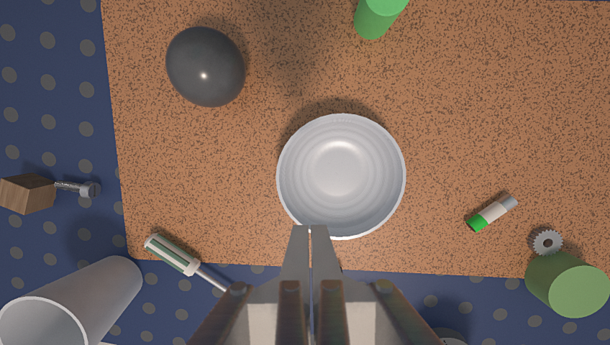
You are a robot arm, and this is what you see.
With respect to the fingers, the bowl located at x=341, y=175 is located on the right.
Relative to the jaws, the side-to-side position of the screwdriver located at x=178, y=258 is fourteen centimetres left.
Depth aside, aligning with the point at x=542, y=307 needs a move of twenty-seven centimetres right and fifteen centimetres down.
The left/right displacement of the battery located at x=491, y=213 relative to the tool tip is nineteen centimetres right.
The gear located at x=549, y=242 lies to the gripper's right.
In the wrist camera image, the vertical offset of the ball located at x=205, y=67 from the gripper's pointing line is ten centimetres up.
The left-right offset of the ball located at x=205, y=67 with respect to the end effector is eight centimetres left.
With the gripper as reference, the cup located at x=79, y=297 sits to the left.
